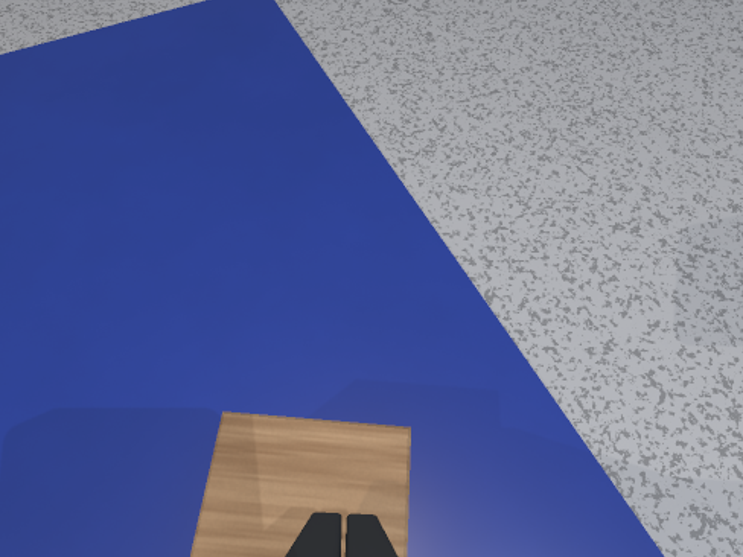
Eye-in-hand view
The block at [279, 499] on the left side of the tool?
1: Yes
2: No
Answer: 1
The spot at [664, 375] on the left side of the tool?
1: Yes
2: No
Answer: 2
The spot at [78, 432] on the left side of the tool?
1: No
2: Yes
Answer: 2
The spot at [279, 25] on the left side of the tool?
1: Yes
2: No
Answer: 1
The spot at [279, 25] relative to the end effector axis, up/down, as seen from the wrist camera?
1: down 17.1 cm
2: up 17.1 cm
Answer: 2
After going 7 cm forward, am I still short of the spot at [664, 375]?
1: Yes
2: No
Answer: 1
